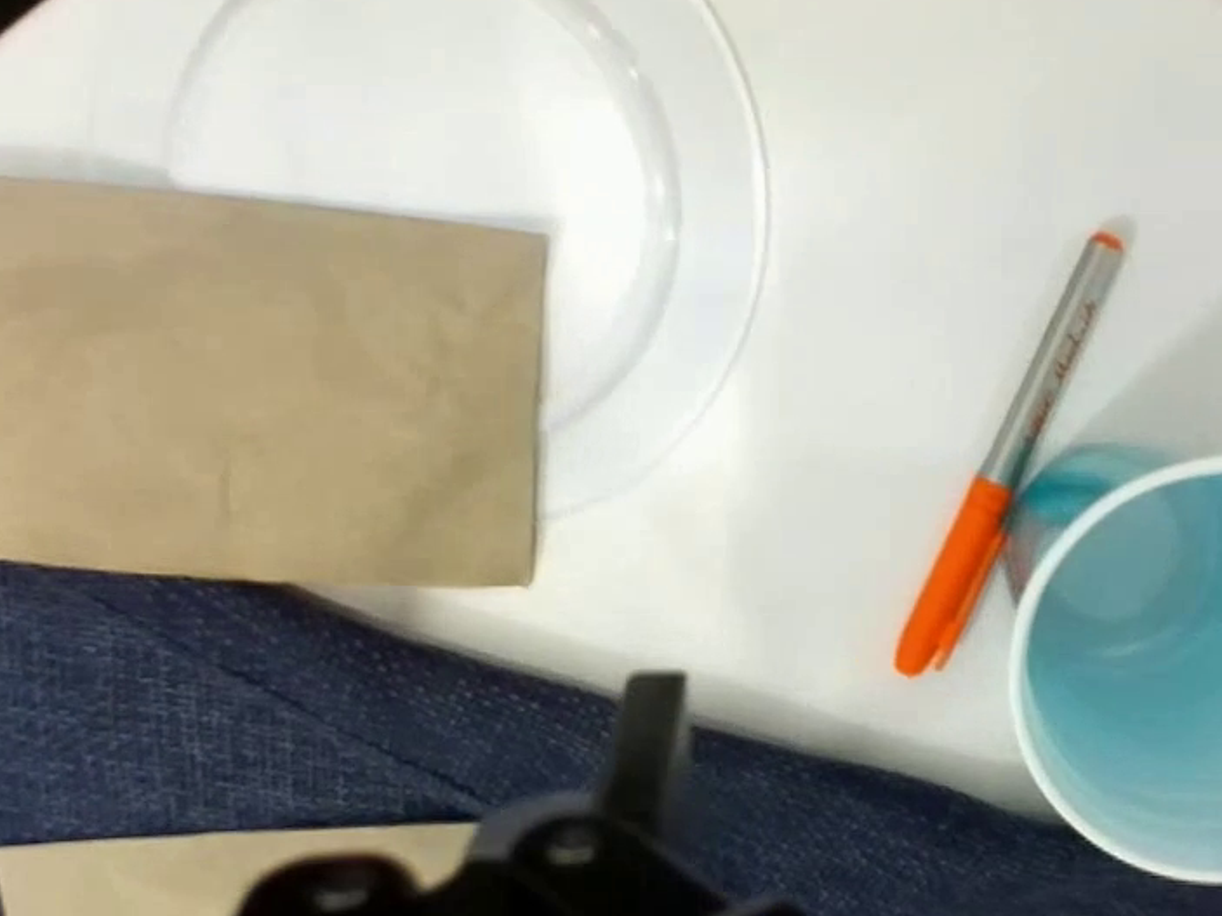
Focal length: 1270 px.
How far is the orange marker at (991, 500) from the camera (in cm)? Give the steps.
Physical size ~ 14.1 cm
Edges: (914, 674), (1112, 234)
Size in pixels = sqrt((1112 - 914)**2 + (674 - 234)**2) = 482 px
Depth = focal length * physical size / size in pixels = 1270 * 14.1 / 482 = 37.2 cm
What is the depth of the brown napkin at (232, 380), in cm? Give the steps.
Physical size ~ 10.7 cm
Edges: (221, 576), (244, 201)
Size in pixels = sqrt((244 - 221)**2 + (576 - 201)**2) = 376 px
Depth = focal length * physical size / size in pixels = 1270 * 10.7 / 376 = 36.1 cm
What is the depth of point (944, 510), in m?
0.383
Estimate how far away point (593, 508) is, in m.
0.381
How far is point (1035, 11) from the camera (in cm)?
34.8
